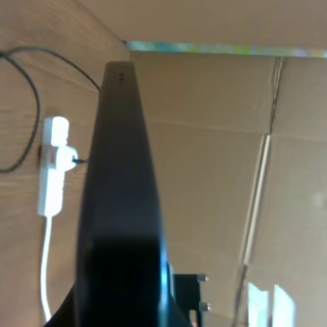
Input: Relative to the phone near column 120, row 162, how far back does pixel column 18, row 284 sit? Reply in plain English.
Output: How much farther pixel column 18, row 284 is than the phone near column 120, row 162 from the camera: 50.8 centimetres.
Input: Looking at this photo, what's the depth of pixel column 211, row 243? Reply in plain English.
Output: Pixel column 211, row 243 lies at roughly 94.8 centimetres from the camera.
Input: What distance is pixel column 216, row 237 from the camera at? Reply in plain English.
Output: The camera depth at pixel column 216, row 237 is 94.4 centimetres.
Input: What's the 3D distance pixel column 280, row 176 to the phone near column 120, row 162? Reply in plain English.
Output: Pixel column 280, row 176 and the phone near column 120, row 162 are 89.6 centimetres apart.
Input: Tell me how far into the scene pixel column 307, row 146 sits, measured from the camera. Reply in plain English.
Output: The distance from the camera to pixel column 307, row 146 is 88.4 centimetres.
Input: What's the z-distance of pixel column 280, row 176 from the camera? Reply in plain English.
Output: Pixel column 280, row 176 sits 90.1 centimetres from the camera.
